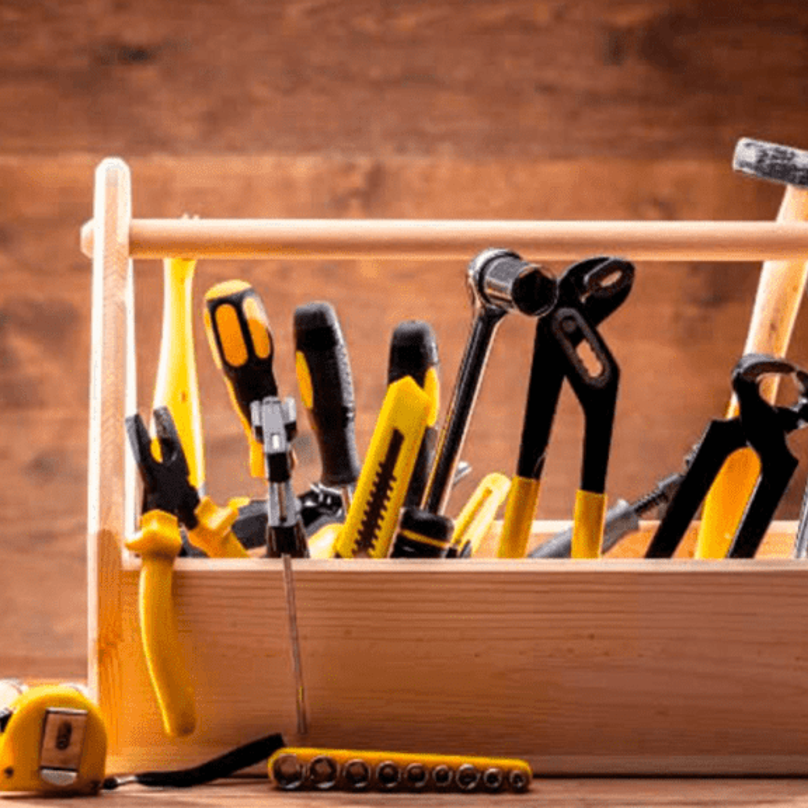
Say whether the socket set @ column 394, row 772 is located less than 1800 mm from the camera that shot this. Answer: yep
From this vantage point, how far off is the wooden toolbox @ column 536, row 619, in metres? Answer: I'd say 1.308 m.
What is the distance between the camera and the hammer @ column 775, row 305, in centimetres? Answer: It's 147.5 cm away.
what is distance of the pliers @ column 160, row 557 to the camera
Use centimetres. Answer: Close to 130.1 cm.
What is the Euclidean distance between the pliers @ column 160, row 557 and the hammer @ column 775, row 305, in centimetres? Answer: roughly 41.0 cm
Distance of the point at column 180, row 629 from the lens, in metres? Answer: Estimated at 1.314 m.
